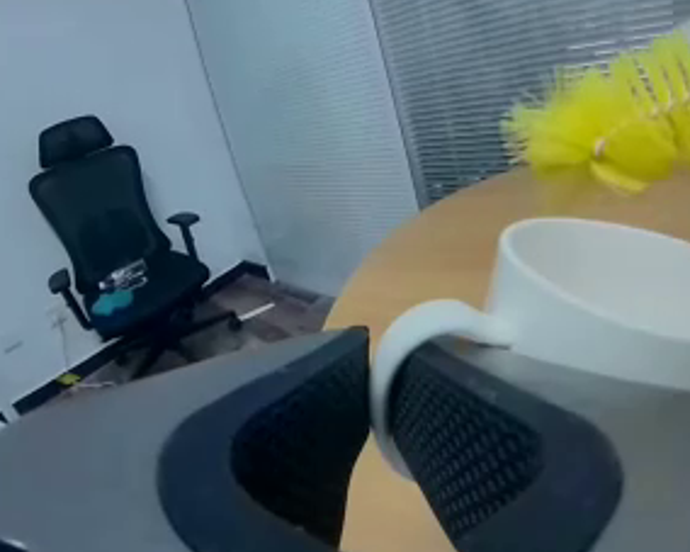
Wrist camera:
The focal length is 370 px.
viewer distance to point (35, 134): 133 cm
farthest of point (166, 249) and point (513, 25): point (166, 249)
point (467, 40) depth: 80 cm
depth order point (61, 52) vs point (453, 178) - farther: point (61, 52)
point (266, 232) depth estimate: 197 cm
